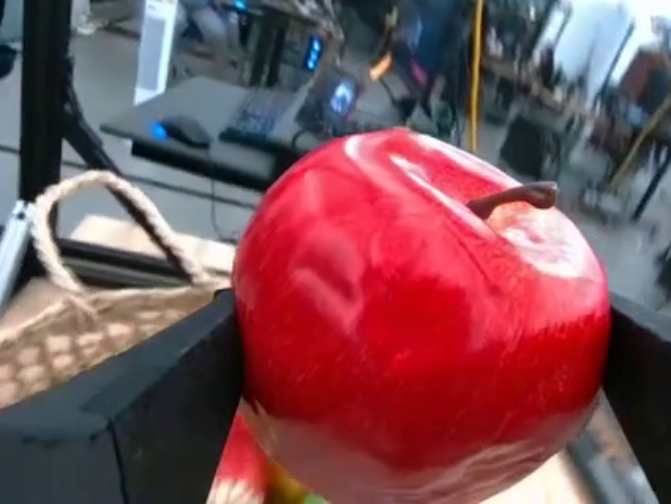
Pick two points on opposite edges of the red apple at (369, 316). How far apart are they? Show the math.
Physical size ≈ 6.6 cm
Edge pixels: (239, 316), (608, 316)
Size in pixels = 608 - 239 = 369 px
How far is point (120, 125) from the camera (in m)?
1.020
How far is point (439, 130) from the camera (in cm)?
146.6
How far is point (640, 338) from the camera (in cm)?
8.7
